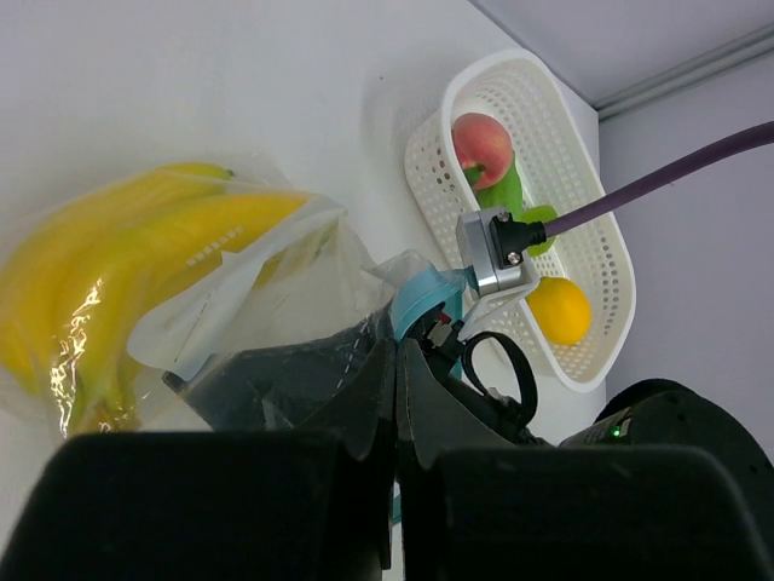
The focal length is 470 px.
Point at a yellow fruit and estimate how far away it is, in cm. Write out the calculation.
Position in the image: (560, 305)
Opposite edges: (545, 278), (577, 341)
Size in pixels = sqrt((577 - 545)^2 + (341 - 278)^2) = 71 px
True size: about 8.5 cm
Depth = focal length * true size / size in pixels = 470 * 8.5 / 71 = 56.3 cm
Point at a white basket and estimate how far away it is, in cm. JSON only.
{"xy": [509, 85], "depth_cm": 54.4}
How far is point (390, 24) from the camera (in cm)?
50.3
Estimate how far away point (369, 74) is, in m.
0.474
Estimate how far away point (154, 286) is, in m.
0.253
